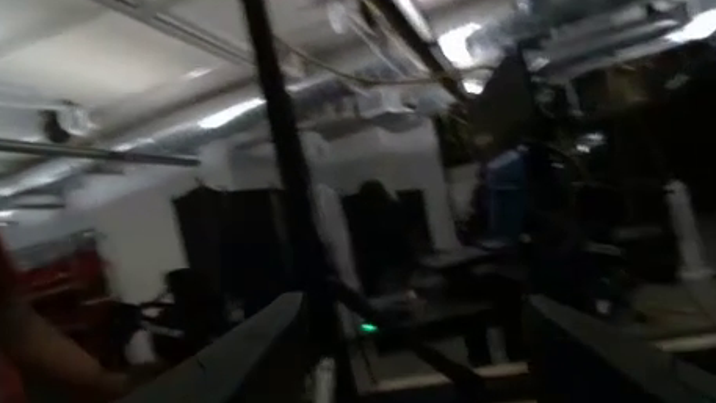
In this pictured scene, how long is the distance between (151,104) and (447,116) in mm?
2963

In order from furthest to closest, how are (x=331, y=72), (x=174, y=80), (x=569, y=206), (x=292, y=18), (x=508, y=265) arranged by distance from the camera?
(x=331, y=72)
(x=174, y=80)
(x=292, y=18)
(x=508, y=265)
(x=569, y=206)

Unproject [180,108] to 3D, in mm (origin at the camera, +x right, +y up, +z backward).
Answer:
(-1765, 919, -5223)

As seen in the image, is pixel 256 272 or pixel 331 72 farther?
pixel 331 72

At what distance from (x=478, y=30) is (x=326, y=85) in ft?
5.39

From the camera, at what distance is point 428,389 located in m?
0.75

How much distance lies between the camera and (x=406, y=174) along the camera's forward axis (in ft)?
16.94

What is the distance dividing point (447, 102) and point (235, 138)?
228.1 centimetres

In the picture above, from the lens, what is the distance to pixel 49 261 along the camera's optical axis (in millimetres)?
4751

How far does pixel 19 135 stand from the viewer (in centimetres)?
469.9

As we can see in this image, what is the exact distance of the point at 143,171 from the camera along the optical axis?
17.642 feet

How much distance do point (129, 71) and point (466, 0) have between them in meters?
2.99

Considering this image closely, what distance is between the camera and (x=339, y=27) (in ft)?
14.37

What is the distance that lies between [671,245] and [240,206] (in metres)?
3.40

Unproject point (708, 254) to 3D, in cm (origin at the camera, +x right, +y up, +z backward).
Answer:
(320.6, -48.4, -450.0)

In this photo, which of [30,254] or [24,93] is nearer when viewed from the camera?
[24,93]

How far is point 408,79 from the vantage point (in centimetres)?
550.3

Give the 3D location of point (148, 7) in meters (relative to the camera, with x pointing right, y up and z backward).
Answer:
(-1.323, 1.225, -3.327)

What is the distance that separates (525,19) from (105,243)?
4.69 meters

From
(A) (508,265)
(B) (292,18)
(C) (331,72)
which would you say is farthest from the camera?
(C) (331,72)

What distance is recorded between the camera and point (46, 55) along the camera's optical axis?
3865mm

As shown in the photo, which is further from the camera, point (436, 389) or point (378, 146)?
point (378, 146)

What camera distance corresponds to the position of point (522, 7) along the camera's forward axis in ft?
15.48
